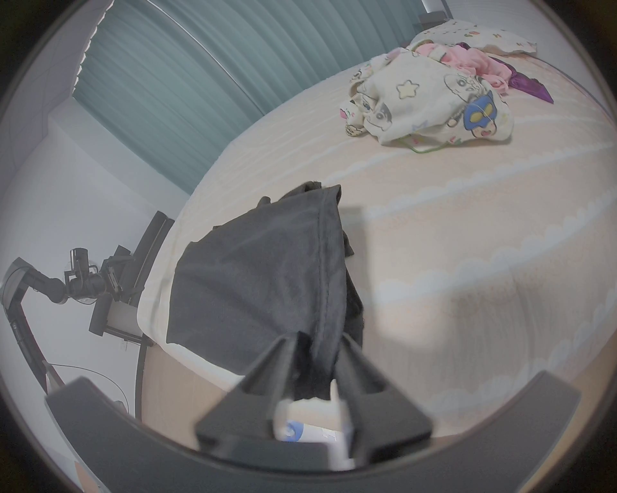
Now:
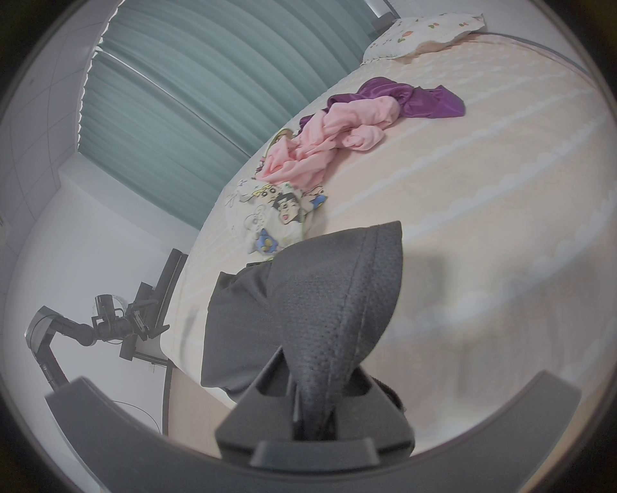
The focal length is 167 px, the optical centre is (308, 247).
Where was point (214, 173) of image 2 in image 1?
[218, 129]
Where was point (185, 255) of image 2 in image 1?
[170, 218]
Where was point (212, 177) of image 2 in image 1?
[215, 134]
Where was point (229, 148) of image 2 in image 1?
[242, 103]
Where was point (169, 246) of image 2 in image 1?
[155, 208]
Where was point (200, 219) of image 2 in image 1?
[191, 181]
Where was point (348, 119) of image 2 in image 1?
[482, 64]
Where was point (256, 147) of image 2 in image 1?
[273, 106]
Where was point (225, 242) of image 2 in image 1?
[273, 164]
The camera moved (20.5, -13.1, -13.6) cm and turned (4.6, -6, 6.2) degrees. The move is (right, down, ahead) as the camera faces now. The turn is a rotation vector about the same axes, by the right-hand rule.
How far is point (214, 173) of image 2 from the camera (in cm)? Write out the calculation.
In image 1: (218, 129)
Lens distortion: too large to triangulate
Depth by eye ≈ 167.4 cm
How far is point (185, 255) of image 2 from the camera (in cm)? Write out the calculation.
In image 1: (170, 218)
Lens distortion: too large to triangulate
Depth by eye ≈ 212.6 cm
